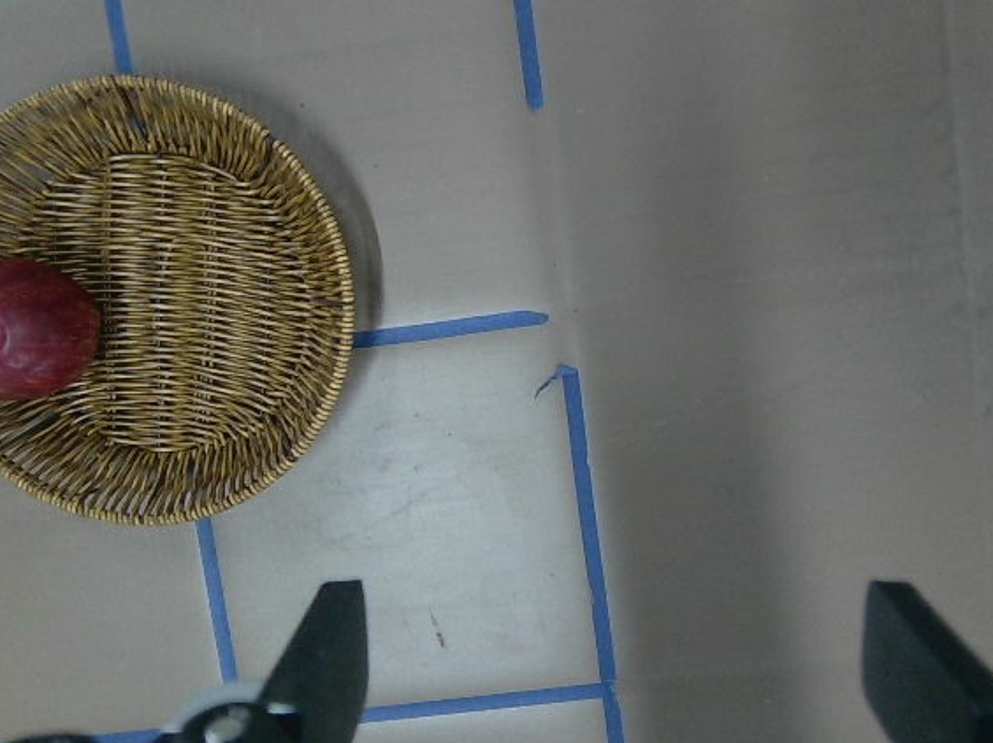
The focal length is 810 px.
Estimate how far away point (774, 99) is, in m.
0.47
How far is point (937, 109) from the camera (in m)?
0.47
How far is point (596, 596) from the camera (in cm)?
49.7
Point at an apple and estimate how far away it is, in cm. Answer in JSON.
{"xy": [30, 320], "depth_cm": 44.0}
